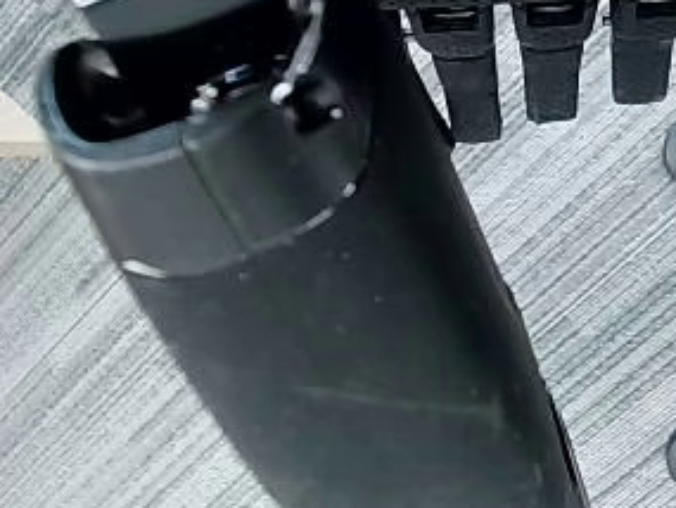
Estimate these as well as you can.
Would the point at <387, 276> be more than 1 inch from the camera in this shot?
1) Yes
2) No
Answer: 1)
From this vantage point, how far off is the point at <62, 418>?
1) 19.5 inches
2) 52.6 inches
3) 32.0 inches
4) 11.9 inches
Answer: 3)
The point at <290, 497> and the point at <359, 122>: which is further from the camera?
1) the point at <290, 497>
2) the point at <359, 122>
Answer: 1)
